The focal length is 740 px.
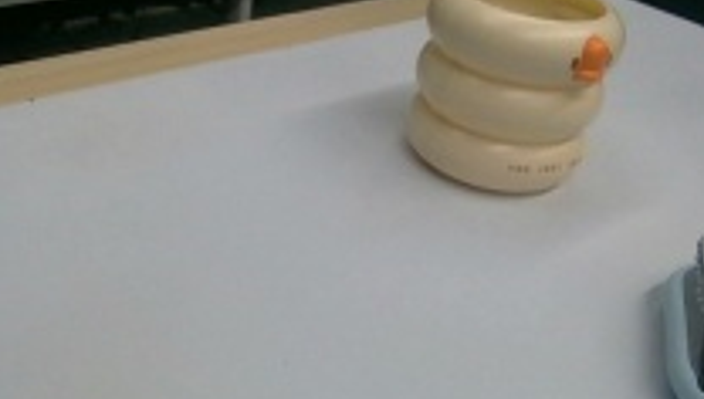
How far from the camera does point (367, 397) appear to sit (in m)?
0.282

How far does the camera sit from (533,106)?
386 mm

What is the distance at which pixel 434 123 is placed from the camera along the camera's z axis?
0.415 m

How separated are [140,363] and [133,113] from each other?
205mm

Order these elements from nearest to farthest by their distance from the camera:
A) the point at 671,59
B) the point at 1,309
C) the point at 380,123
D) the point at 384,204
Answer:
the point at 1,309 → the point at 384,204 → the point at 380,123 → the point at 671,59

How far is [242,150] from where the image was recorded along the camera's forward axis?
419mm

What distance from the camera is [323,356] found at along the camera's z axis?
0.296m

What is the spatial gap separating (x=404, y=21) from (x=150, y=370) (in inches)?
17.33

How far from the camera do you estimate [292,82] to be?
50.2 centimetres

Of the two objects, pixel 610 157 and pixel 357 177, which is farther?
pixel 610 157

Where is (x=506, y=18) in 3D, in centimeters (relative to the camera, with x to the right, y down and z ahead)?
(7.5, -8.9, 37.2)

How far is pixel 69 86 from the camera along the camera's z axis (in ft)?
1.622

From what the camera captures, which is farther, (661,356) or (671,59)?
(671,59)

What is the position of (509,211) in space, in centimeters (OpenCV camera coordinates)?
(8.4, 0.6, 40.9)

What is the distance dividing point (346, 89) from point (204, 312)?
0.245 m

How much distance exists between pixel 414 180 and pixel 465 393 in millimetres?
155

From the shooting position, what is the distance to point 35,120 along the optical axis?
41.1 cm

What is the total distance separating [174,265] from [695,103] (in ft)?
1.420

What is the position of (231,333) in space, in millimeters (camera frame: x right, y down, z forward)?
(-50, 55, 298)

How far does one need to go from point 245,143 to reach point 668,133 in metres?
0.295

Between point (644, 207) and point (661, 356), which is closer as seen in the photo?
point (661, 356)

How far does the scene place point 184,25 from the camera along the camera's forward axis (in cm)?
216.8

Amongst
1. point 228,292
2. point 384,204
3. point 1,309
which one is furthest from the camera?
point 384,204
